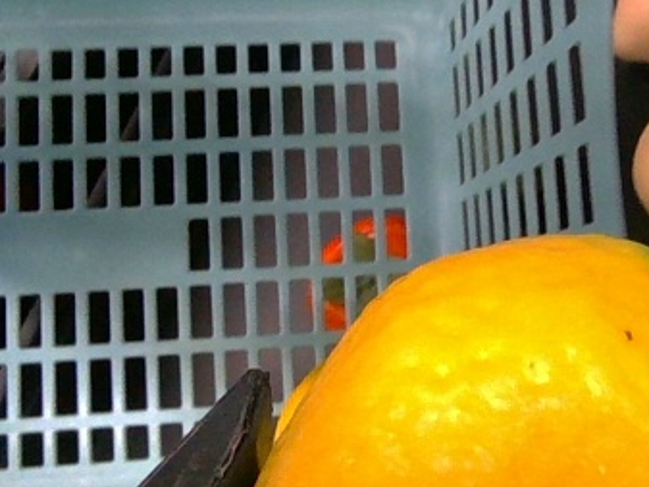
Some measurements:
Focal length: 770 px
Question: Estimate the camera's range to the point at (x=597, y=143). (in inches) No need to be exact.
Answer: Maybe 8 in.

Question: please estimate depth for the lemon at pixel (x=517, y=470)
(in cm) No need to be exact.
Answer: That's 6 cm.

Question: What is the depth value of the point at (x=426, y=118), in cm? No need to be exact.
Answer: I'd estimate 34 cm.

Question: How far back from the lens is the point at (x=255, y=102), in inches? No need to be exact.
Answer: Somewhere near 14 in.

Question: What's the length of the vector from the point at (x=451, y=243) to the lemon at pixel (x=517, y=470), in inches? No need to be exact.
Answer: Somewhere around 11 in.

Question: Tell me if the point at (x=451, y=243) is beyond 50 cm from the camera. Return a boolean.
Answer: False

